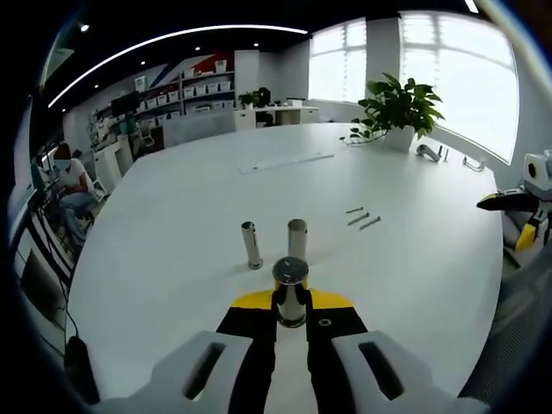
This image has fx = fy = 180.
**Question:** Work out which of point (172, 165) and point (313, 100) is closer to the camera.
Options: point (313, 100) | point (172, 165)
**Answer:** point (172, 165)

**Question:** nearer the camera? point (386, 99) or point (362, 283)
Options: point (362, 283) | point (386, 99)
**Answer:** point (362, 283)

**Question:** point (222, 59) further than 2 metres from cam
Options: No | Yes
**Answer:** Yes

